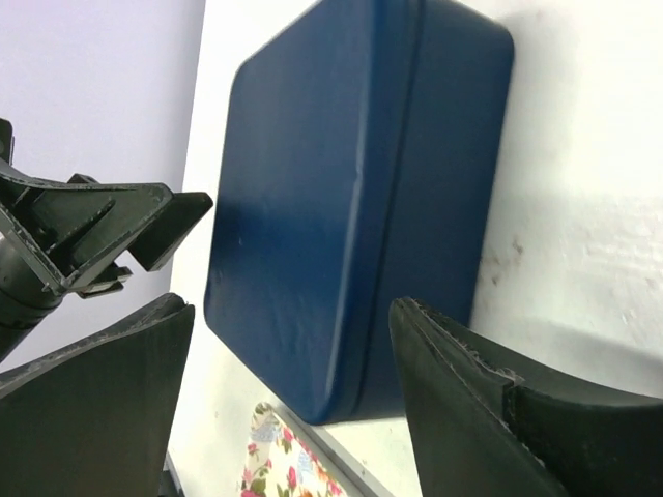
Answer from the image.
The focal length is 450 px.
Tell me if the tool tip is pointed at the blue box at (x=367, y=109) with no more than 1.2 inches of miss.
Nope
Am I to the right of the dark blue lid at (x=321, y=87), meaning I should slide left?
Nope
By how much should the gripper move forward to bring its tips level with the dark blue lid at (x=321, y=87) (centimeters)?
The dark blue lid at (x=321, y=87) is 9.8 centimeters ahead.
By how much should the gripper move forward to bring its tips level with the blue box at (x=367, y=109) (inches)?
Something like 2.5 inches.
